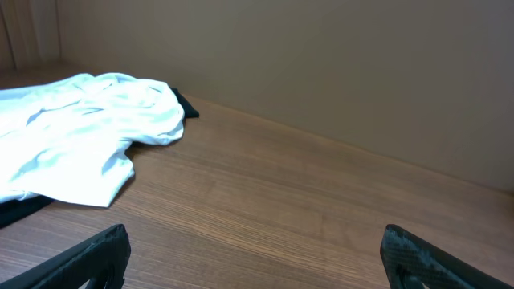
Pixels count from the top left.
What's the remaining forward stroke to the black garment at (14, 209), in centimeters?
13.2cm
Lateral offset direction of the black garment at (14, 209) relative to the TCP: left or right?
Left
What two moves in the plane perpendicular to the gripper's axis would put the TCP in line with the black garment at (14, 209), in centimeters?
Left: 24.2cm, down: 9.9cm
